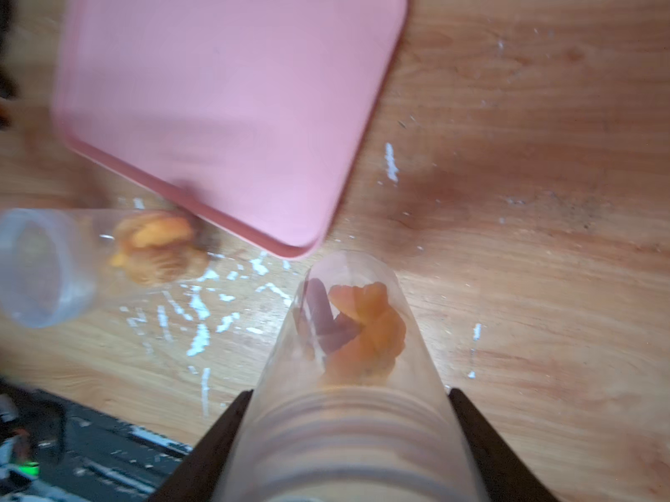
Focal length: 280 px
The camera is separated from point column 513, row 458 by 0.065m.
Point column 27, row 21 lies at roughly 0.312m from the camera.
Checking point column 137, row 109 against point column 70, row 239, the farther from the camera turns out to be point column 137, row 109.
In this image, the depth of point column 168, row 158 is roughly 0.278m.
The camera sees point column 540, row 298 at a depth of 0.198m.
The camera's distance to point column 355, row 61 comes out to 0.216m.
Point column 70, row 239 lies at a distance from point column 137, row 109 of about 0.160m.
Point column 540, row 298 and point column 168, row 158 are 0.340m apart.
